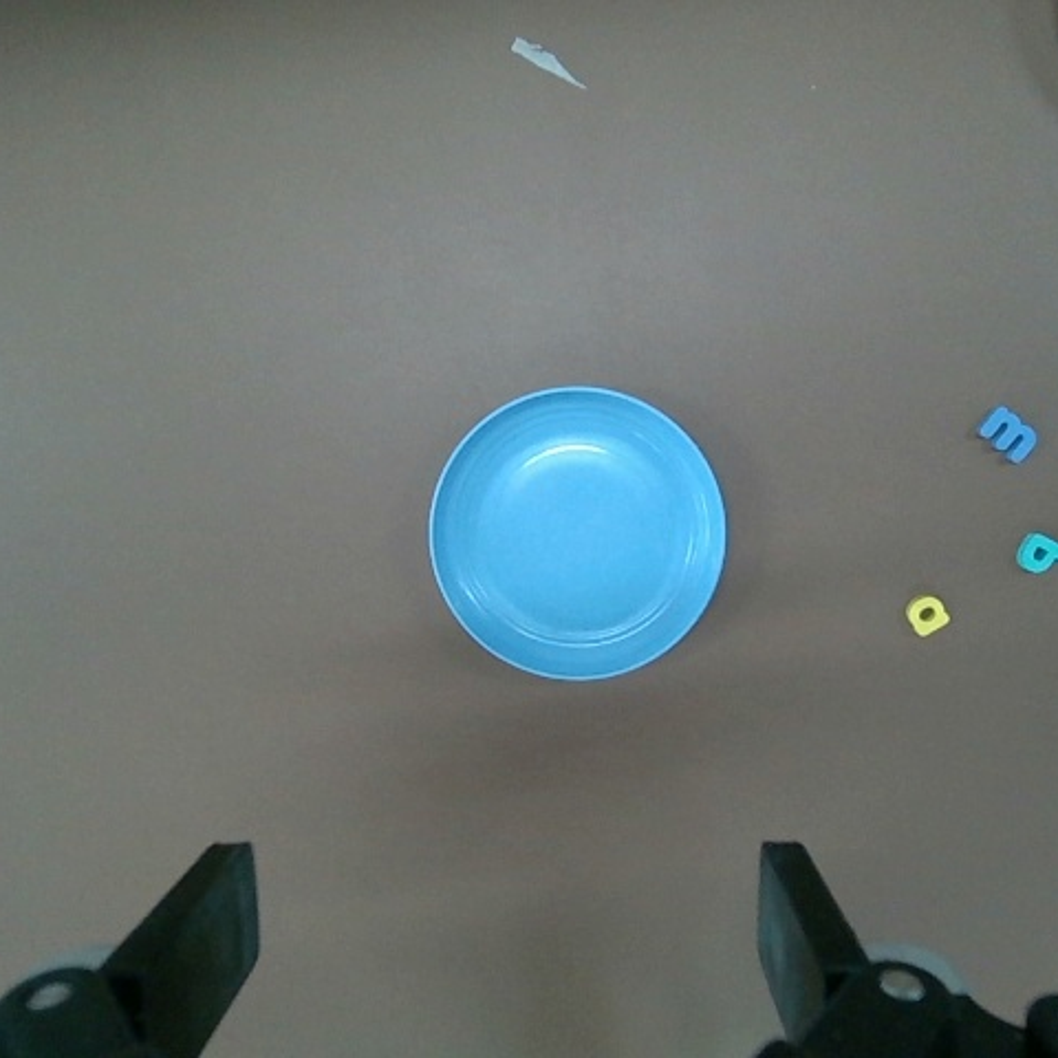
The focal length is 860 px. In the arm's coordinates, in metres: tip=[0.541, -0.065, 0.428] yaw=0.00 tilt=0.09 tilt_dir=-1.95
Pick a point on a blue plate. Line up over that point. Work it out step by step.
Blue plate: at (580, 508)
Where the gripper would land: (570, 522)
Error right in the picture ~ 0.007 m
Error up in the picture ~ 0.009 m
Picture right, in the arm's axes = (cos(yaw), sin(yaw)) = (cos(0.00), sin(0.00)) = (1.000, 0.000)
Picture up, in the arm's axes = (-sin(yaw), cos(yaw)) = (0.000, 1.000)
Move = error right * picture right + error up * picture up = 0.007 * (1.000, 0.000) + 0.009 * (0.000, 1.000) = (0.007, 0.009) m
Target = tip + move = (0.541, -0.065) + (0.007, 0.009) = (0.548, -0.056) m
Distance to move = sqrt(0.007**2 + 0.009**2) = 0.011 m
Lined up already (within 0.02 m)? 0.011 < 0.02, so yes
